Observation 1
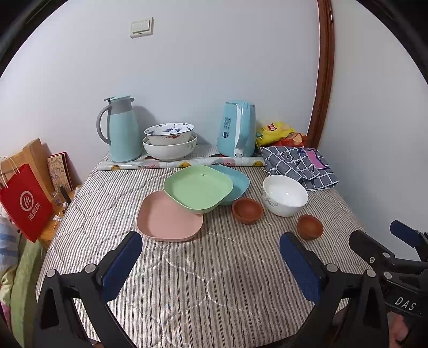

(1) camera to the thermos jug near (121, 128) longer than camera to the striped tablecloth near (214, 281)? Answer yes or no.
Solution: Yes
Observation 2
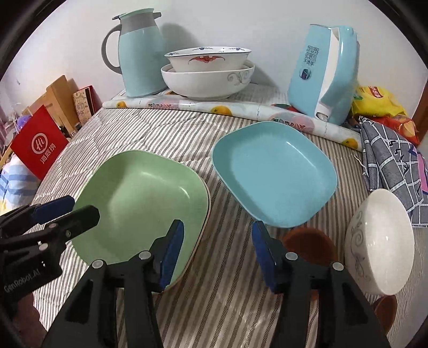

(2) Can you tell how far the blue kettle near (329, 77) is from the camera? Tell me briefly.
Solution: Close to 17.9 centimeters.
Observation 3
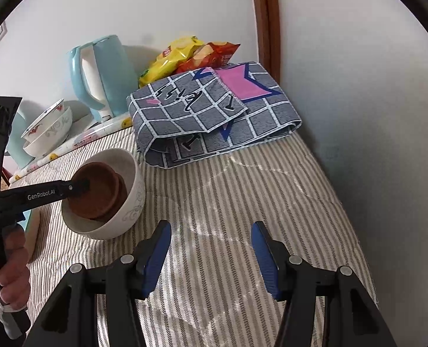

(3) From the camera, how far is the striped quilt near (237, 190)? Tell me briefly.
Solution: I'd say 22.4 centimeters.
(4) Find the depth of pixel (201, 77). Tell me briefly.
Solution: About 28.4 centimeters from the camera.
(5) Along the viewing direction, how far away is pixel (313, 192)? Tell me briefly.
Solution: 20.8 centimeters.
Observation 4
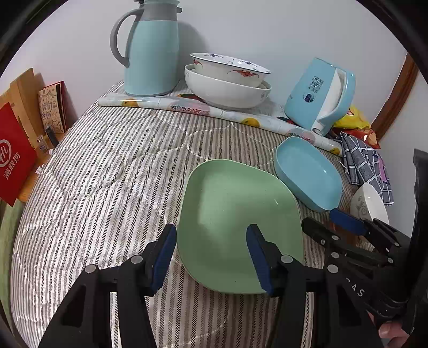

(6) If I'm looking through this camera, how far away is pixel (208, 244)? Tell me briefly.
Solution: 15.8 centimeters, roughly.
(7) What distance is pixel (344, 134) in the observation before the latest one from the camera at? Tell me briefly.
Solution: Estimated at 28.4 centimeters.
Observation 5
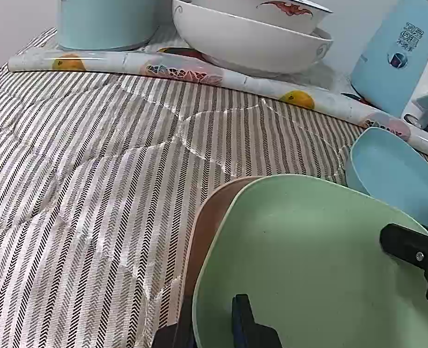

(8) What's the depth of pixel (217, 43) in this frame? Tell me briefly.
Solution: Roughly 26.6 centimeters.
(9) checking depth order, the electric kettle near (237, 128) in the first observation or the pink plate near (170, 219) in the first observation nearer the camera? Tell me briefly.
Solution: Closer: the pink plate
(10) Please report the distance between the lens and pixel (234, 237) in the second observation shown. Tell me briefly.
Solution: I'd say 16.2 centimeters.
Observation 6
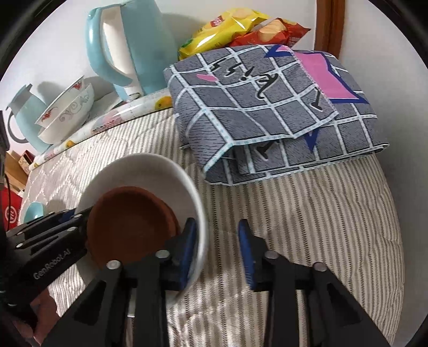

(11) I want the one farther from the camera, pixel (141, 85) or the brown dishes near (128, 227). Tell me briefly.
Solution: Pixel (141, 85), it's more distant.
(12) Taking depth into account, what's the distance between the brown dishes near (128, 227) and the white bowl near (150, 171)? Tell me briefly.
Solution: It's about 4.8 centimeters.
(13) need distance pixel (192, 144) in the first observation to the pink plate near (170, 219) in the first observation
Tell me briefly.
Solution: Somewhere around 27.2 centimeters.
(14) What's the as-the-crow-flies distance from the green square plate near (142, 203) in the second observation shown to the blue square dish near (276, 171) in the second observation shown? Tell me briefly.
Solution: It comes to 16.8 centimeters.
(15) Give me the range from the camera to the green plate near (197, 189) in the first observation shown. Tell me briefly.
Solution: It's 39.5 centimeters away.
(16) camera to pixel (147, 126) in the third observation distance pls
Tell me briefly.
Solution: The depth is 22.8 centimeters.
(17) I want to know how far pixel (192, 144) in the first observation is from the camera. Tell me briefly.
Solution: Depth: 52.5 centimeters.
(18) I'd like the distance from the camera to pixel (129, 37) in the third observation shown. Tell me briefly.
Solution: It's about 34.4 centimeters away.
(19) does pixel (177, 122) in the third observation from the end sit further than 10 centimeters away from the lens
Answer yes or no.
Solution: Yes
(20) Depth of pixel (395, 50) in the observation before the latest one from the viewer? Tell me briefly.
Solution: Maybe 30.6 centimeters.
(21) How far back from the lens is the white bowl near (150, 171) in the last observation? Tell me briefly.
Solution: Roughly 12.6 centimeters.
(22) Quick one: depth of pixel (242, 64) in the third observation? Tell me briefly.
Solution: It's roughly 31.8 centimeters from the lens.
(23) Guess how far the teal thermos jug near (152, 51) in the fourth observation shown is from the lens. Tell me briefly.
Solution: I'd say 22.8 centimeters.
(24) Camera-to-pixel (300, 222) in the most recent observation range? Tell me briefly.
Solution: Its depth is about 13.6 centimeters.
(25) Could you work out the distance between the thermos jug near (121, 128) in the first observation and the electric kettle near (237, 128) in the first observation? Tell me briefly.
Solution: Around 39.6 centimeters, point to point.
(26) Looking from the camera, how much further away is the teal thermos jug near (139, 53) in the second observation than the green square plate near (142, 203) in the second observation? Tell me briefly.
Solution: 8.1 centimeters farther.
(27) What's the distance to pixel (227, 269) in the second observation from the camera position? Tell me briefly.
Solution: Somewhere near 14.5 centimeters.
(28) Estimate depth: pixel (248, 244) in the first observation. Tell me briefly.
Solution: It's 31.7 centimeters away.
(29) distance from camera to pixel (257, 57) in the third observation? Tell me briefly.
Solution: It's 46.7 centimeters away.
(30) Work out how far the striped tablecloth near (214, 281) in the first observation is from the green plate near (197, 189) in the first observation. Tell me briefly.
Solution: Around 21.7 centimeters, point to point.
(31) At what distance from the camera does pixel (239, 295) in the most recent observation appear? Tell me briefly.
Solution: Close to 11.5 centimeters.
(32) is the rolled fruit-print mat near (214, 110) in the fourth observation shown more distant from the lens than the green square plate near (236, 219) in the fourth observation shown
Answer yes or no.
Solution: Yes
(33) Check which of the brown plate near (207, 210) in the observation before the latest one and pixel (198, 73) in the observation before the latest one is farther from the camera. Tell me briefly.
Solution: It would be pixel (198, 73) in the observation before the latest one.
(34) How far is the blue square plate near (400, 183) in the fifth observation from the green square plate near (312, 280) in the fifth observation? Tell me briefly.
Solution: Straight line: 18.3 centimeters.
